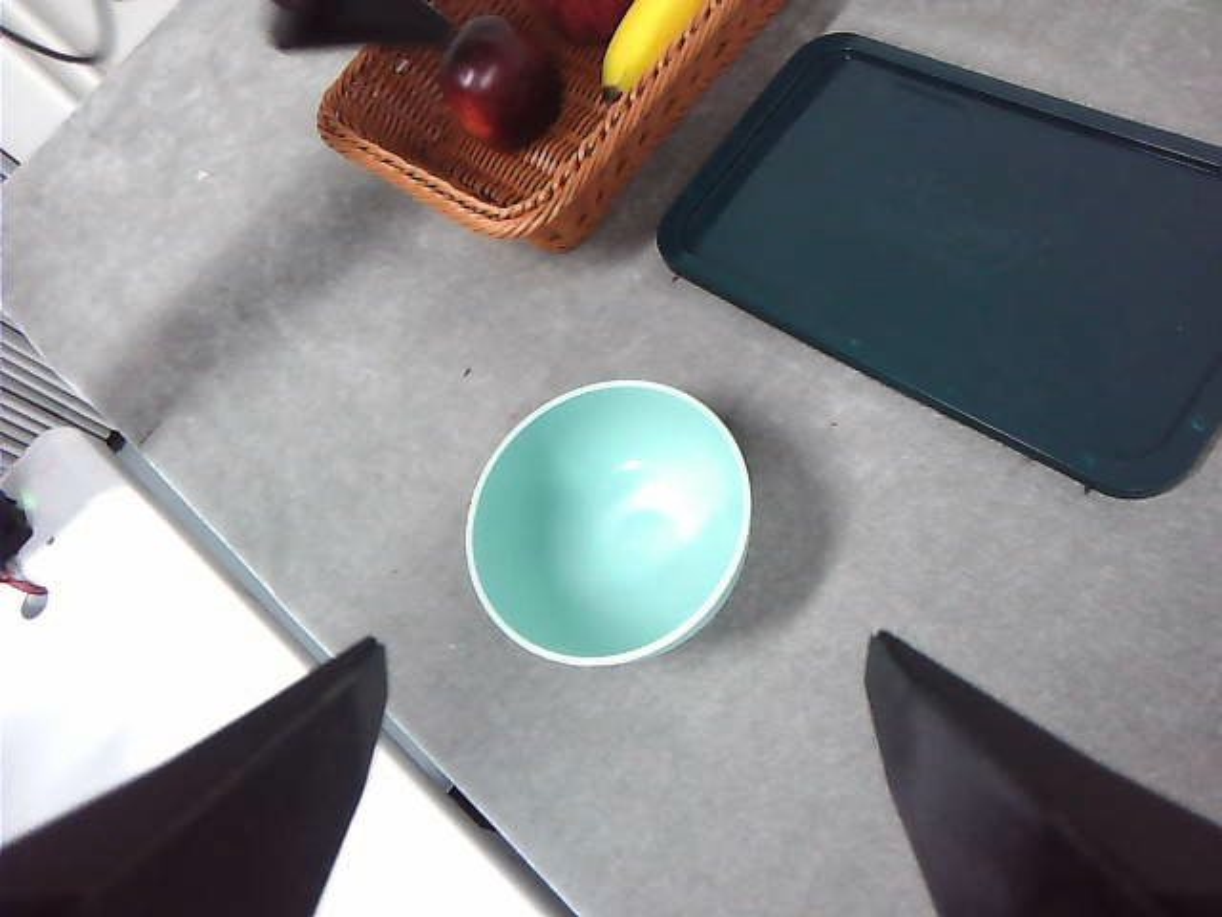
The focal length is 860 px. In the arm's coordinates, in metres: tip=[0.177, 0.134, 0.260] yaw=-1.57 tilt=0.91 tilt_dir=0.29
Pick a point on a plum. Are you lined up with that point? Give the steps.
Plum: pixel (503, 83)
Going straight down, the gripper lands at: (842, 823)
Offset right in the picture ≈ -0.131 m
Offset up in the picture ≈ 0.361 m
Picture right, in the arm's axes = (cos(yaw), sin(yaw)) = (cos(-1.57), sin(-1.57)) = (0.001, -1.000)
Picture up, in the arm's axes = (-sin(yaw), cos(yaw)) = (1.000, 0.001)
Move = offset right × picture right + offset up × picture up = -0.131 × (0.001, -1.000) + 0.361 × (1.000, 0.001) = (0.361, 0.131) m
New position = tip + move = (0.177, 0.134) + (0.361, 0.131) = (0.538, 0.265) m
Distance to move = √(0.361² + 0.131²) = 0.384 m
Lined up (within 0.02 m)? 0.384 ≥ 0.02, so no
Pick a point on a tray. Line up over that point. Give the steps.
Tray: pixel (953, 249)
Going straight down, the gripper lands at: (842, 823)
Offset right in the picture ≈ 0.077 m
Offset up in the picture ≈ 0.241 m
Picture right, in the arm's axes = (cos(yaw), sin(yaw)) = (cos(-1.57), sin(-1.57)) = (0.001, -1.000)
Picture up, in the arm's axes = (-sin(yaw), cos(yaw)) = (1.000, 0.001)
Move = offset right × picture right + offset up × picture up = 0.077 × (0.001, -1.000) + 0.241 × (1.000, 0.001) = (0.241, -0.077) m
New position = tip + move = (0.177, 0.134) + (0.241, -0.077) = (0.418, 0.057) m
Distance to move = √(0.241² + (-0.077)²) = 0.253 m
Lined up before moving (within 0.02 m)? 0.253 ≥ 0.02, so no
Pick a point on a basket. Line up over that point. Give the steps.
Basket: pixel (533, 163)
Going straight down, the gripper lands at: (842, 823)
Offset right in the picture ≈ -0.135 m
Offset up in the picture ≈ 0.353 m
Picture right, in the arm's axes = (cos(yaw), sin(yaw)) = (cos(-1.57), sin(-1.57)) = (0.001, -1.000)
Picture up, in the arm's axes = (-sin(yaw), cos(yaw)) = (1.000, 0.001)
Move = offset right × picture right + offset up × picture up = -0.135 × (0.001, -1.000) + 0.353 × (1.000, 0.001) = (0.353, 0.135) m
New position = tip + move = (0.177, 0.134) + (0.353, 0.135) = (0.530, 0.269) m
Distance to move = √(0.353² + 0.135²) = 0.378 m
Lined up before moving (within 0.02 m)? 0.378 ≥ 0.02, so no
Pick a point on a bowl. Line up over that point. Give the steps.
Bowl: pixel (611, 522)
Going straight down, the gripper lands at: (842, 823)
Offset right in the picture ≈ -0.089 m
Offset up in the picture ≈ 0.129 m
Picture right, in the arm's axes = (cos(yaw), sin(yaw)) = (cos(-1.57), sin(-1.57)) = (0.001, -1.000)
Picture up, in the arm's axes = (-sin(yaw), cos(yaw)) = (1.000, 0.001)
Move = offset right × picture right + offset up × picture up = -0.089 × (0.001, -1.000) + 0.129 × (1.000, 0.001) = (0.129, 0.089) m
New position = tip + move = (0.177, 0.134) + (0.129, 0.089) = (0.306, 0.223) m
Distance to move = √(0.129² + 0.089²) = 0.157 m
Lined up before moving (within 0.02 m)? 0.157 ≥ 0.02, so no
